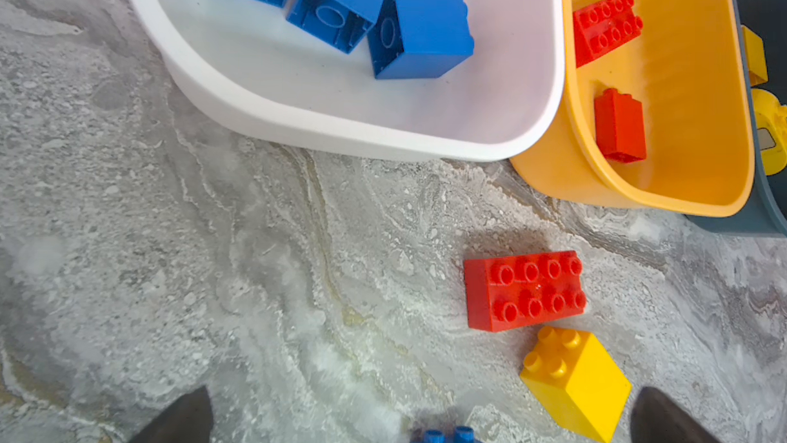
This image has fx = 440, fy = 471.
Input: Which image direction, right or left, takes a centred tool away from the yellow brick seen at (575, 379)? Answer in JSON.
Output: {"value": "left"}
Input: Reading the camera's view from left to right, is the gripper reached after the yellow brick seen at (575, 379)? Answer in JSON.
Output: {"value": "no"}
